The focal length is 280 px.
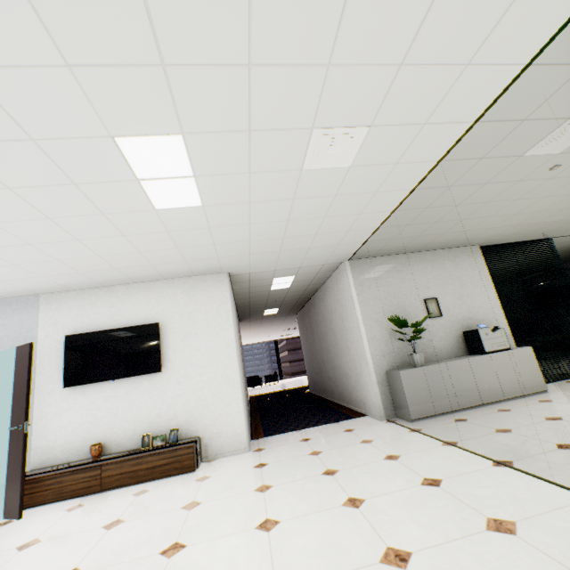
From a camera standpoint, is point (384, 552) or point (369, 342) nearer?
point (384, 552)

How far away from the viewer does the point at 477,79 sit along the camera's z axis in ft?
6.88

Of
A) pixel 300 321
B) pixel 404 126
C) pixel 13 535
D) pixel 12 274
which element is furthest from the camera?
pixel 300 321

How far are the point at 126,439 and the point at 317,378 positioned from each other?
612cm

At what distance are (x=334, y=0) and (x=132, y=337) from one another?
483 cm

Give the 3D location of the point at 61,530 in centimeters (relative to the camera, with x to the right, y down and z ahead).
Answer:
(-226, 249, 289)

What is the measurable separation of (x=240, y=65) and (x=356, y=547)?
10.4ft

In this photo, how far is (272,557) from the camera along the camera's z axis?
6.40 ft

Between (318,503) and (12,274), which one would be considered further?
(12,274)

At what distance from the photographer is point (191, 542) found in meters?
2.28

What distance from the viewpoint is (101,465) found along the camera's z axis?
12.6 ft

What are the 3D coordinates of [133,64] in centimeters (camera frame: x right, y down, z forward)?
(-86, -125, 161)

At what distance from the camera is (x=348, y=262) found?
226 inches

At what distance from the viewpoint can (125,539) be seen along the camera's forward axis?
8.23 feet

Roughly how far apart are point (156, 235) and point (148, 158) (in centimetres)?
138

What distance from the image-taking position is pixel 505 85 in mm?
2191

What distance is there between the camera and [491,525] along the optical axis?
1889 millimetres

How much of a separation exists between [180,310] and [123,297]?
38.9 inches

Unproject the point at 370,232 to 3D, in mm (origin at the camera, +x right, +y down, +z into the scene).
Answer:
(1363, -835, 4566)

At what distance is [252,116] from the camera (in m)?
2.08

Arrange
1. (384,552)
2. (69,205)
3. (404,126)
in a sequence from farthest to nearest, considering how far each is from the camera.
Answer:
(69,205)
(404,126)
(384,552)

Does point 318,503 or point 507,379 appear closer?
point 318,503

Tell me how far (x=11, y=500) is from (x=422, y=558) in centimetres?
459
